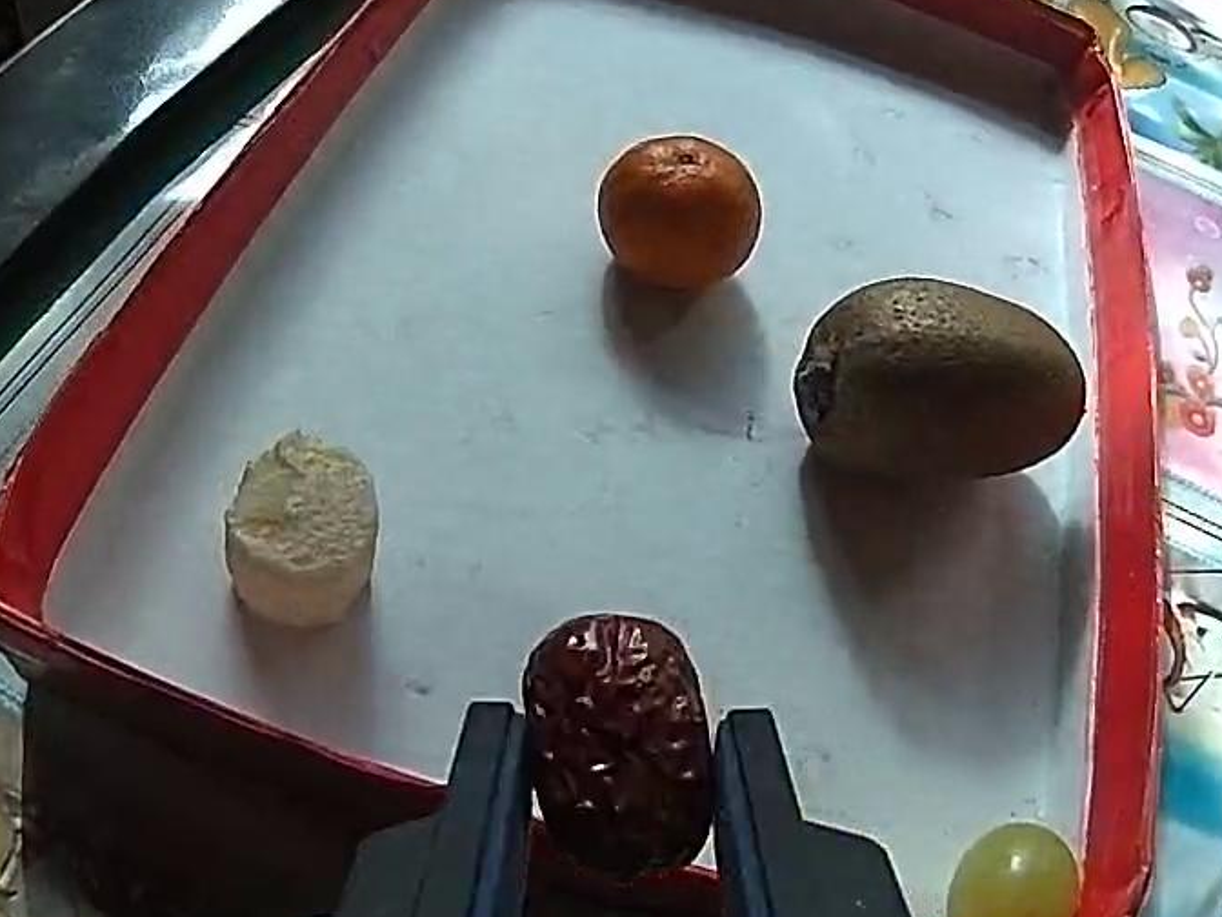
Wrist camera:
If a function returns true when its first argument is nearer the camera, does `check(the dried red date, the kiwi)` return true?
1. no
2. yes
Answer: 2
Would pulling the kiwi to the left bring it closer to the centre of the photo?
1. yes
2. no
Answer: 1
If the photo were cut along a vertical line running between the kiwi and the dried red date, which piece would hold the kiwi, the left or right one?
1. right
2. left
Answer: 1
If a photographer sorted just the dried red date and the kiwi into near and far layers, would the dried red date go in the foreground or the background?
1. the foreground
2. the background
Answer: 1
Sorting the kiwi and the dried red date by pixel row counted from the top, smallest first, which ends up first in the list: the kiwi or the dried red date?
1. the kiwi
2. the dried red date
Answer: 1
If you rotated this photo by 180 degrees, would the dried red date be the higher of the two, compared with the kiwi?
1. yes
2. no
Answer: 1
